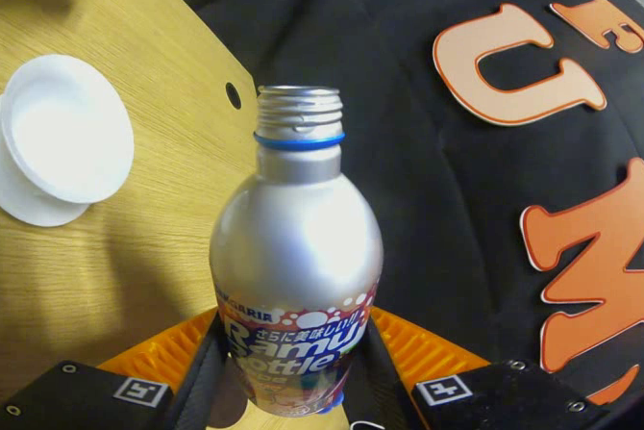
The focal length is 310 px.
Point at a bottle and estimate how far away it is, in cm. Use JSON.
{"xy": [298, 235], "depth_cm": 8.5}
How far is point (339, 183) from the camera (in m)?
0.094
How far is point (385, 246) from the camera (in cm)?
43.7
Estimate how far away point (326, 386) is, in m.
0.110
